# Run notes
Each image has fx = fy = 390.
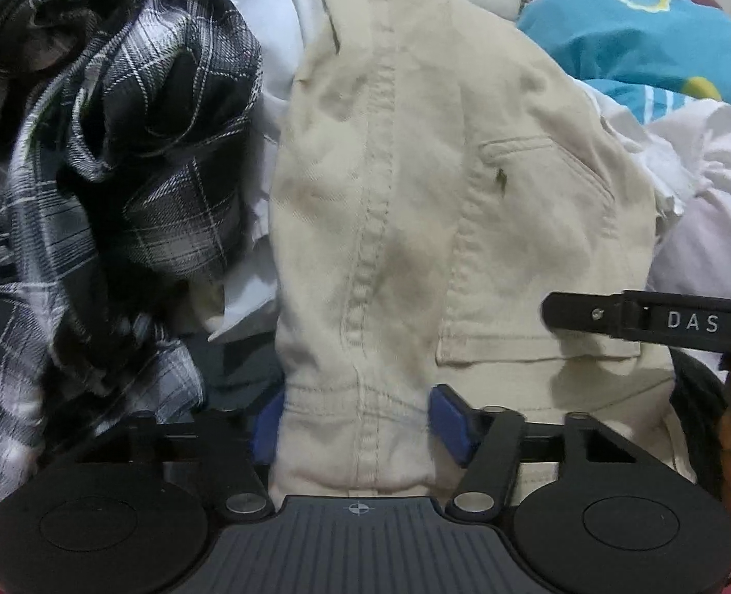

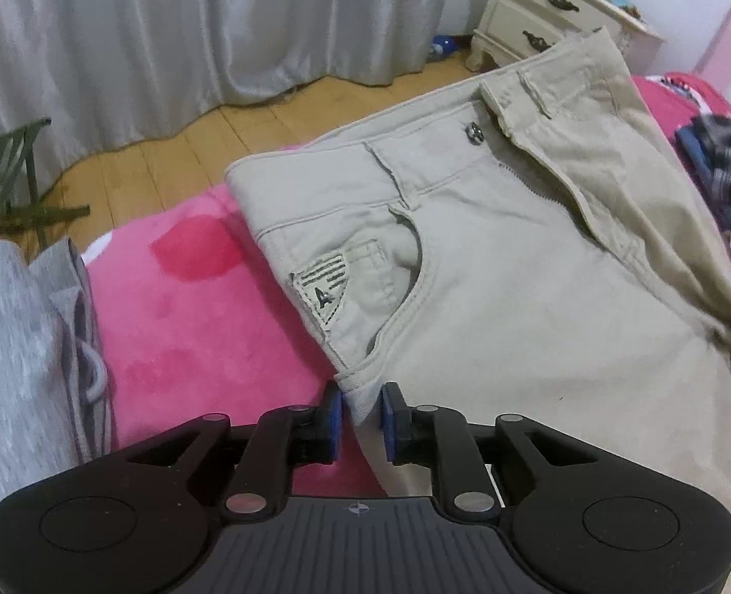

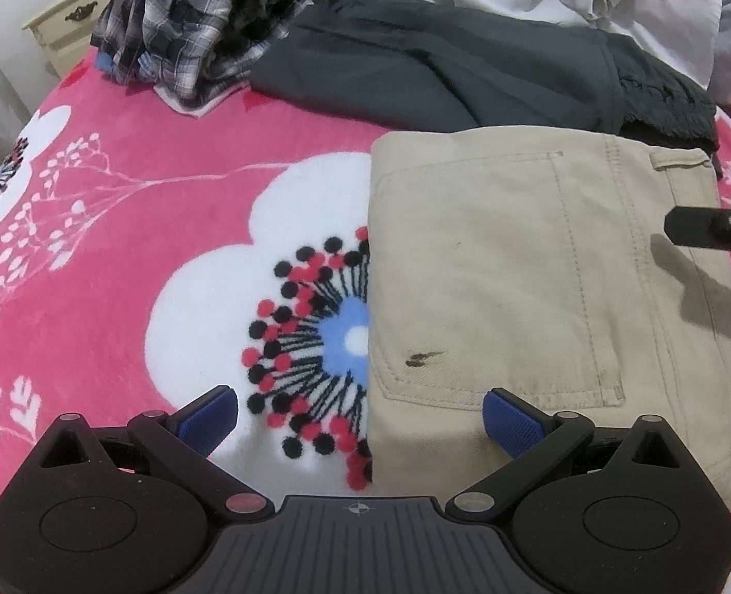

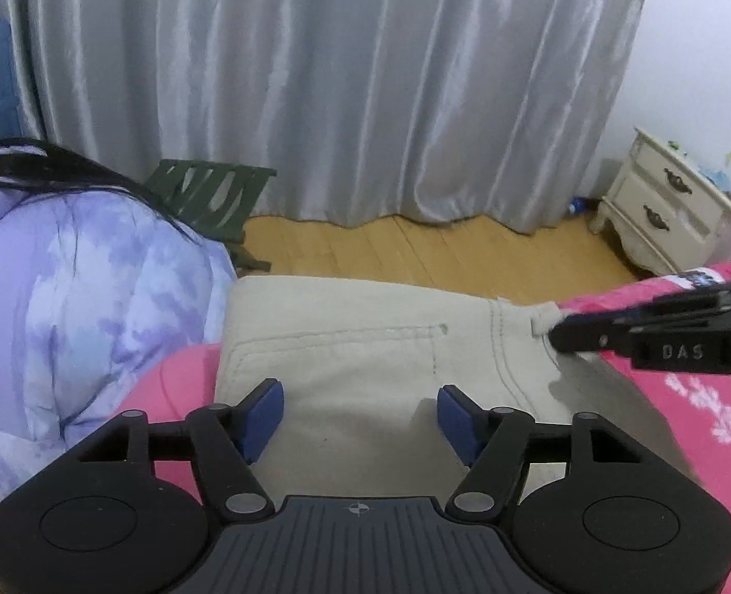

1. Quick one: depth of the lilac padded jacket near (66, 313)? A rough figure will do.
It's roughly 29 cm from the lens.
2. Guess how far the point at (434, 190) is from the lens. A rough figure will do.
Roughly 118 cm from the viewpoint.
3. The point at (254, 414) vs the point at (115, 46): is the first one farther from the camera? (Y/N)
N
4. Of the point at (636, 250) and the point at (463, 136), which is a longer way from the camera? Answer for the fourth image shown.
The point at (636, 250) is further away.
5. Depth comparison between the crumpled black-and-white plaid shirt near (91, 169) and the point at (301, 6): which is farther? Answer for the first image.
The point at (301, 6) lies farther out.
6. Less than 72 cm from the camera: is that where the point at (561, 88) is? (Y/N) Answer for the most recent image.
N
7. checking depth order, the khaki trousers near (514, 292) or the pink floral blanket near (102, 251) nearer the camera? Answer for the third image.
Closer: the khaki trousers
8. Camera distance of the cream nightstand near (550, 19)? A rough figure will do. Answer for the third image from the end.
Estimated at 89 cm.
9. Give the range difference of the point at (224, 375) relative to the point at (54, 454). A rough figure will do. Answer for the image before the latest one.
The gap is 12 cm.
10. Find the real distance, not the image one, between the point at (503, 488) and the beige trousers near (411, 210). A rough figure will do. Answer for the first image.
My estimate is 10 cm.
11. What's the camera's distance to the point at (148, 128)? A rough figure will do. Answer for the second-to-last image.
About 28 cm.
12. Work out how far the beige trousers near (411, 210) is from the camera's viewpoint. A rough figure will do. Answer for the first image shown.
Roughly 13 cm from the viewpoint.
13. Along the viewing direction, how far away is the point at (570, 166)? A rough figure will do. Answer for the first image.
Roughly 15 cm from the viewpoint.
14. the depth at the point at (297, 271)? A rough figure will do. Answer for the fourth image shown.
The point at (297, 271) sits about 100 cm away.
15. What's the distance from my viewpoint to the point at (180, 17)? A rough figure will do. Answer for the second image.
Roughly 66 cm.
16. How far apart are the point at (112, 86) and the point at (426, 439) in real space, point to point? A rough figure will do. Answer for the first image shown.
Roughly 17 cm in a straight line.
